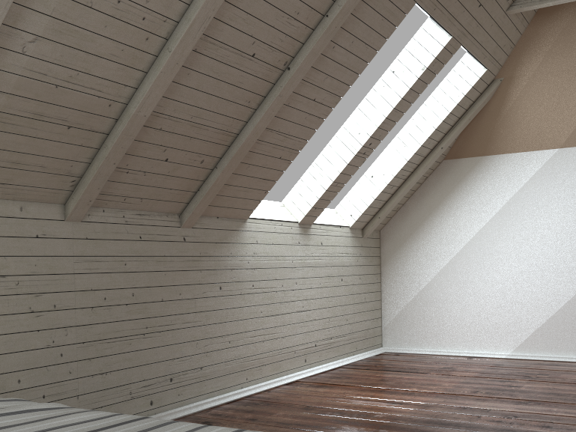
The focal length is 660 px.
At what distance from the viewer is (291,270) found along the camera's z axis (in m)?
3.56

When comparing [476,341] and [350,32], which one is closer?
[350,32]

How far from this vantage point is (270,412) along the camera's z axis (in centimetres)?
273

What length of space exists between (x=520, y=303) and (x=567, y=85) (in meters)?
1.32

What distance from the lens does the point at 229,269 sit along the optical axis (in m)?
3.09

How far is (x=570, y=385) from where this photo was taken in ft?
10.3

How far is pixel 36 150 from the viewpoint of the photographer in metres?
2.06

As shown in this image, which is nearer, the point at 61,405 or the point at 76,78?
the point at 61,405

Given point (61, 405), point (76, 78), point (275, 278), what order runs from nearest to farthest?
point (61, 405)
point (76, 78)
point (275, 278)

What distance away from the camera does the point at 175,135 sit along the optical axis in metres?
2.43

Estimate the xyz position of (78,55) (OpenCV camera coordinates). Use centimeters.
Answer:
(-58, -44, 192)

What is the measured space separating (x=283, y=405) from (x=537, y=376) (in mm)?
1444

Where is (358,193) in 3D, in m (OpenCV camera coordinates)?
(0.44, -0.14, 4.17)

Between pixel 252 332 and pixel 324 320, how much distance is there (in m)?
0.74

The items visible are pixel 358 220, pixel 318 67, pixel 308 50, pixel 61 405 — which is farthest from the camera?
pixel 358 220

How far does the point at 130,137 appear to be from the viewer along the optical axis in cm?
223

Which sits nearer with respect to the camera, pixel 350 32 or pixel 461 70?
pixel 350 32

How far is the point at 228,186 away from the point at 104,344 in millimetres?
885

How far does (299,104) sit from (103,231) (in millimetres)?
962

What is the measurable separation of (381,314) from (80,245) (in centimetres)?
267

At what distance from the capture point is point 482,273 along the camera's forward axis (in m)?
4.21

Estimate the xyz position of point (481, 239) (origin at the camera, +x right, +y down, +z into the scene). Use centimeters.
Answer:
(125, 15, 423)

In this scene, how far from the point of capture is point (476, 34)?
340cm
